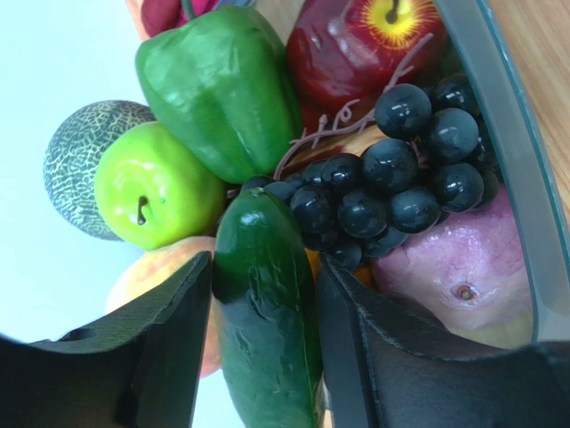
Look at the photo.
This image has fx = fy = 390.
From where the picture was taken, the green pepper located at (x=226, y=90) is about 18.3 cm away.
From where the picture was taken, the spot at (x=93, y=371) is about 4.7 cm away.
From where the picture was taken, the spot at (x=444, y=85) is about 13.8 cm away.
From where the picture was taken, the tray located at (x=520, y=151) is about 12.0 cm away.
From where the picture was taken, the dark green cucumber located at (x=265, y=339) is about 13.3 cm away.
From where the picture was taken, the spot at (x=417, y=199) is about 13.2 cm away.
